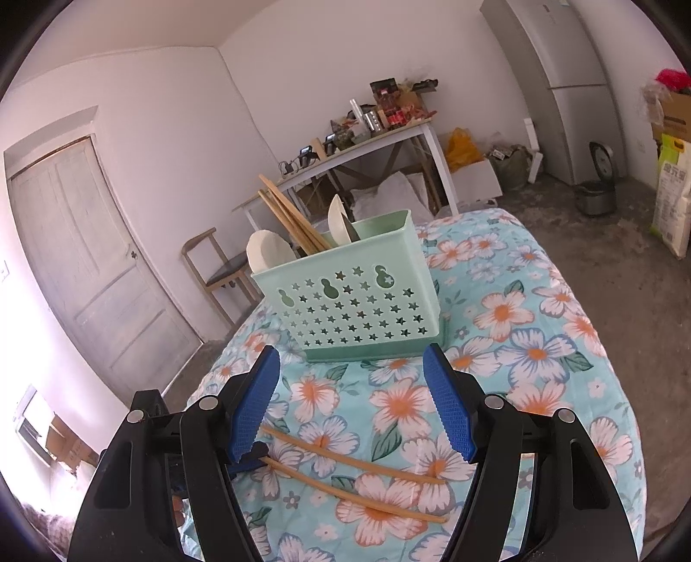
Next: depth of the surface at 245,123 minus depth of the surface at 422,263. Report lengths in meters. 1.98 metres
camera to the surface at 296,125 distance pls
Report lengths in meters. 2.22 metres
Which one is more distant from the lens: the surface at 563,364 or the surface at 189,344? the surface at 189,344
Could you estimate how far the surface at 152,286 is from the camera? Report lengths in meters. 1.50 metres
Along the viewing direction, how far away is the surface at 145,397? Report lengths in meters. 0.20 metres
